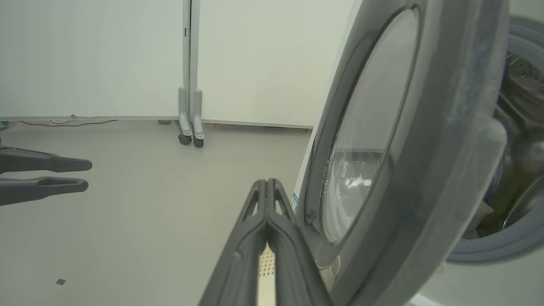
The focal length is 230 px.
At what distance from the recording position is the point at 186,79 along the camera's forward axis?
114.7 centimetres

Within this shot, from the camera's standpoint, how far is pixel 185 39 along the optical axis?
41.28 inches

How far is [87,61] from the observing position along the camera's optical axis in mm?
1018

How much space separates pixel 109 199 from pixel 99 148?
348mm

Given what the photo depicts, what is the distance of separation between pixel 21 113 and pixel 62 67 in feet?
1.163

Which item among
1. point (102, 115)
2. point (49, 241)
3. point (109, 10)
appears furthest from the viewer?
point (102, 115)

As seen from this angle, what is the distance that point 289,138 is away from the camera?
144.5cm

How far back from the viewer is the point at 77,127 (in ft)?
3.475

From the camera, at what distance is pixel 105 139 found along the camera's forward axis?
40.12 inches

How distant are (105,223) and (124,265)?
16.8 cm

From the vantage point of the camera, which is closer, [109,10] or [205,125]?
[109,10]

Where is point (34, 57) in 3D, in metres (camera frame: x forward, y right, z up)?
(0.960, -1.074, 0.433)

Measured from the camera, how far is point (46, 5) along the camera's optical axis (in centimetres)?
87.5

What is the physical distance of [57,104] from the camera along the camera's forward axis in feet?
3.569

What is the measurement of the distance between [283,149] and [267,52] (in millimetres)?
516

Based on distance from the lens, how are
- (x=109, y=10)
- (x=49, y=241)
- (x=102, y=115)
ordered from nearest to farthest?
(x=49, y=241) < (x=109, y=10) < (x=102, y=115)

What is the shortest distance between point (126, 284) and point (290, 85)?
3.613 feet

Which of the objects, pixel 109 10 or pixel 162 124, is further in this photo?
pixel 162 124

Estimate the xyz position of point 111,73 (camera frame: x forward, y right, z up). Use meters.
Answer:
(1.065, -0.769, 0.385)

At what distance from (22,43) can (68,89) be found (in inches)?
9.78

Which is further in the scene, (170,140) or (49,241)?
(170,140)

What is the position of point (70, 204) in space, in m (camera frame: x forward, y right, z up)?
(0.665, -0.617, -0.159)

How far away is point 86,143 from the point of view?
96.1cm
